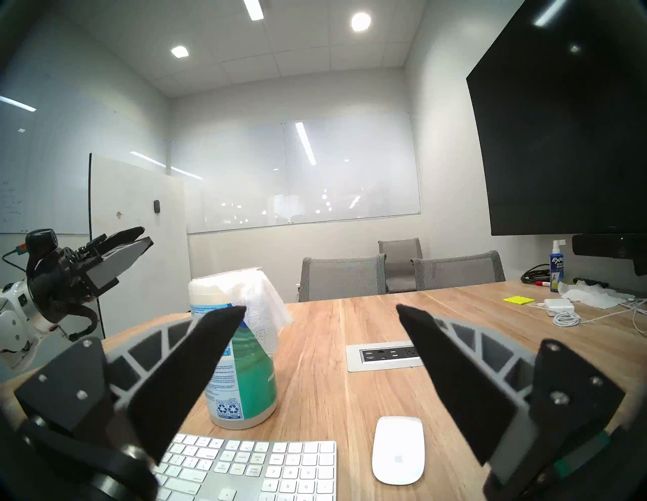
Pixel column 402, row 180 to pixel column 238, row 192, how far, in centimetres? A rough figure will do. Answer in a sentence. A string stretched from pixel column 402, row 180 to pixel column 238, row 192 would measure 191 cm.
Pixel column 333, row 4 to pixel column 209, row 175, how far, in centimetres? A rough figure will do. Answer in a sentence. A string stretched from pixel column 333, row 4 to pixel column 209, row 175 would measure 222 cm.
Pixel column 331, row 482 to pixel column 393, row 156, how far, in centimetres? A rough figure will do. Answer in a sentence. A string stretched from pixel column 331, row 482 to pixel column 393, row 156 would measure 292 cm.
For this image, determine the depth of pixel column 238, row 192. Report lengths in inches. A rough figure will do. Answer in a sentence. In this image, the depth of pixel column 238, row 192 is roughly 113 in.
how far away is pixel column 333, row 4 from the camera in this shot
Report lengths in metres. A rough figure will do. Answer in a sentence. Pixel column 333, row 4 lies at roughly 1.78 m from the camera.
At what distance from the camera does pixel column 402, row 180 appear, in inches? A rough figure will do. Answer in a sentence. Pixel column 402, row 180 lies at roughly 107 in from the camera.
